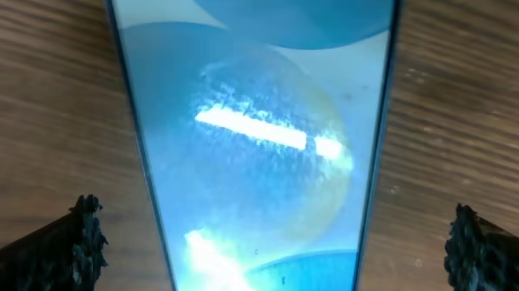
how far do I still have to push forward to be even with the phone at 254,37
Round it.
The phone at 254,37: 1 inch.
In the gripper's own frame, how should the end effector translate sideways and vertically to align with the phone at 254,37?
It's 0.6 centimetres left and 4.4 centimetres up in the gripper's frame.
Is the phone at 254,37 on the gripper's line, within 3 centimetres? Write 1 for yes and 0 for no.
0
